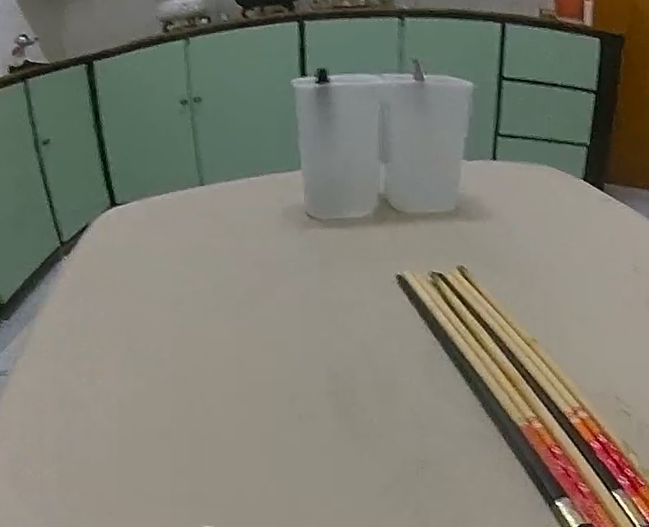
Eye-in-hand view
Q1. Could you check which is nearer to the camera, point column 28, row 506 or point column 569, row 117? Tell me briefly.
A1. Going with point column 28, row 506.

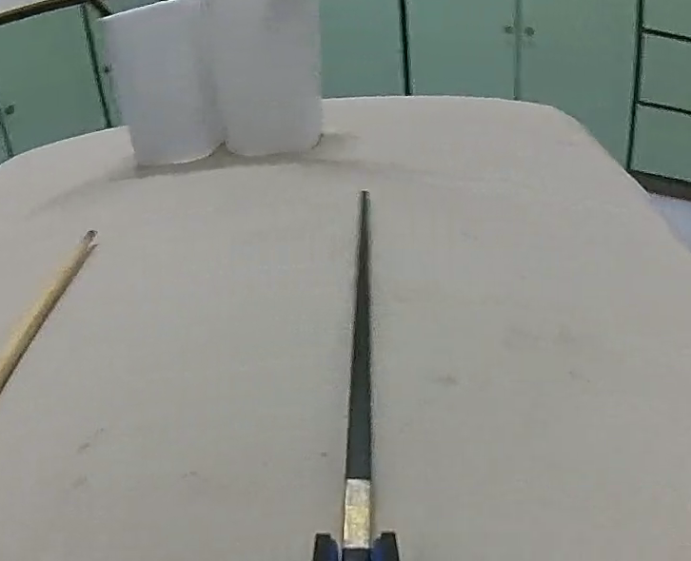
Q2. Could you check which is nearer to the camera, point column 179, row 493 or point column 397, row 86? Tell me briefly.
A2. Going with point column 179, row 493.

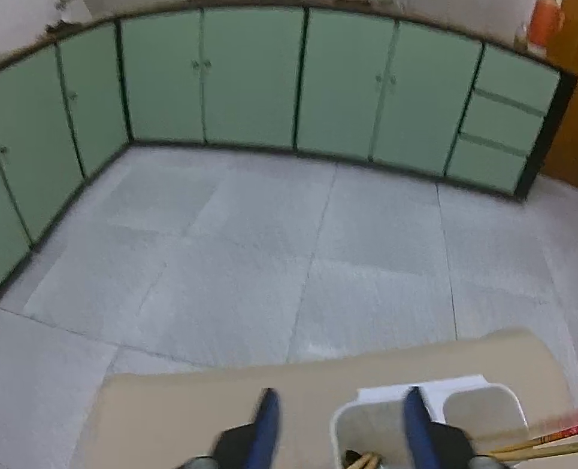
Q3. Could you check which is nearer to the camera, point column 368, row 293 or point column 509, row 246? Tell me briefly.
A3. Going with point column 368, row 293.

